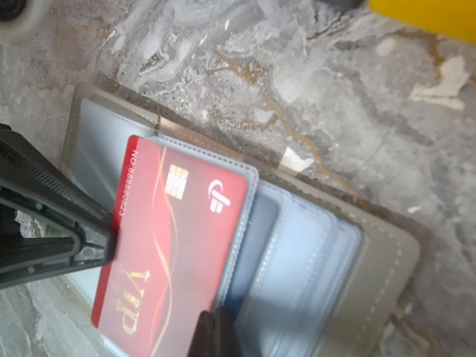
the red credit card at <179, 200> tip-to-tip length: 8.4 cm
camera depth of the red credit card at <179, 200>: 10.0 cm
